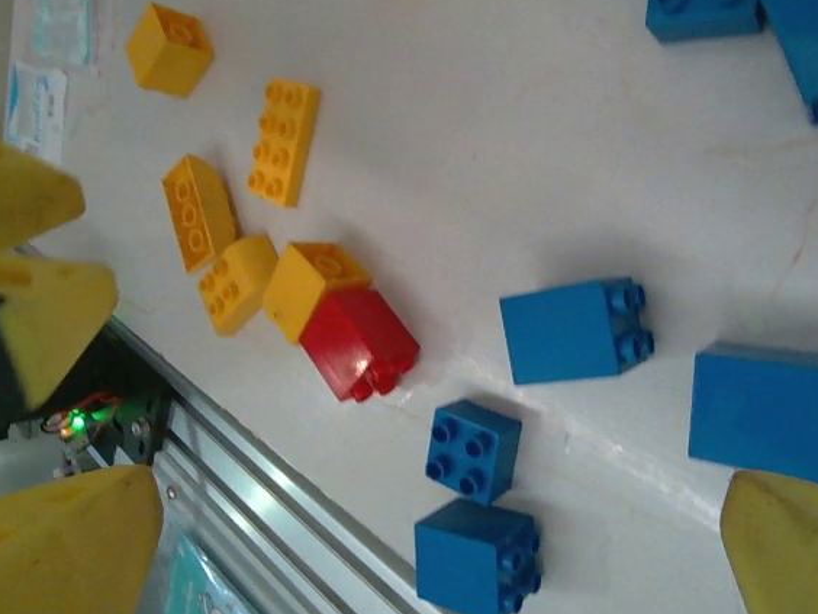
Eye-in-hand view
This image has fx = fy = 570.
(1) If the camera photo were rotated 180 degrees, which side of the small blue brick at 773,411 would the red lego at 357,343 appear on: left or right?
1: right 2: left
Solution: 1
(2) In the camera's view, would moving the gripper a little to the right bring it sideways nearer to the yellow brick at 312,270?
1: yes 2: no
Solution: 2
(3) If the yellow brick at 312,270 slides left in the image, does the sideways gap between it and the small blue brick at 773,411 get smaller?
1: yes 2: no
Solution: 2
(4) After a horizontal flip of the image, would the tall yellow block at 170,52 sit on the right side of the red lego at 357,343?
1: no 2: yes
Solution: 2
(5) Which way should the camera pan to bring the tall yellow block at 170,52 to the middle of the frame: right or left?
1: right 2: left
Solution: 2
